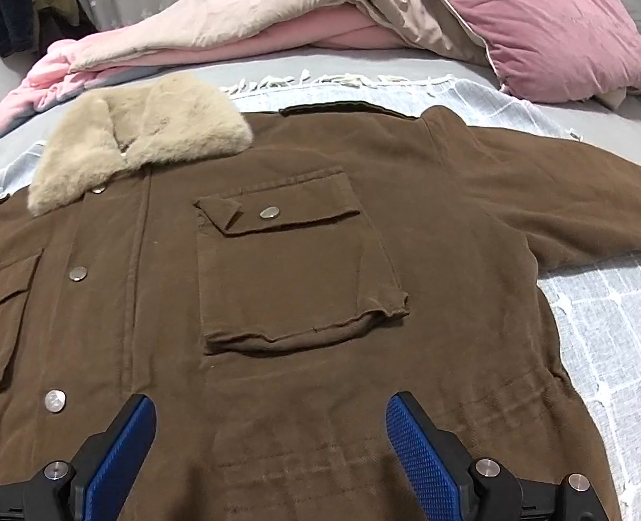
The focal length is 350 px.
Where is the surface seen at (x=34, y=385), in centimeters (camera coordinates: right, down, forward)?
(-18.5, 7.8, 16.2)

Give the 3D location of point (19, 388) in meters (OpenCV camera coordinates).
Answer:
(-0.200, 0.082, 0.159)

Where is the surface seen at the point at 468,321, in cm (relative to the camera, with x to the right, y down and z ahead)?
(8.6, 3.3, 18.9)

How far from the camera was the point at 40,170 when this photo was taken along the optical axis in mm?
281

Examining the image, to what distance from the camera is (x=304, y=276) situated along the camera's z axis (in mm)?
220

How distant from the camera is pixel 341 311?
199 mm

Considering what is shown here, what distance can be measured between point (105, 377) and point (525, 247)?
0.288 metres

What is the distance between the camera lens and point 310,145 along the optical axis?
0.318m

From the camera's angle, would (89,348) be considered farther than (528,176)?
No

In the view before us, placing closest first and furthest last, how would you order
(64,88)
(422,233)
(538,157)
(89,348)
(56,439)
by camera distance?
1. (56,439)
2. (89,348)
3. (422,233)
4. (538,157)
5. (64,88)

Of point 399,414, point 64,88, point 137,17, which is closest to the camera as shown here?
point 399,414

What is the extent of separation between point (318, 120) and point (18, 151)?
0.565 meters

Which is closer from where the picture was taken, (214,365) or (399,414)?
(399,414)

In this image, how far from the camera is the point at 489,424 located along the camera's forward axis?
154 millimetres

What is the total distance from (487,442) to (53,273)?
32.9 cm

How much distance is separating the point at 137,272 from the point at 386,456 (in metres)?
0.201

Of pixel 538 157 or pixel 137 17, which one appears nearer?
pixel 538 157

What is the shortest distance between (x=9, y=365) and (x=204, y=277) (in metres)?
0.168

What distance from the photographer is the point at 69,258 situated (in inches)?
9.36

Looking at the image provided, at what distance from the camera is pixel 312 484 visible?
5.41 inches

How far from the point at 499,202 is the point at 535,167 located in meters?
0.088

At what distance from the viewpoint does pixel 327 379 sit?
0.568 feet

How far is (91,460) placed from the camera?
6.3 centimetres
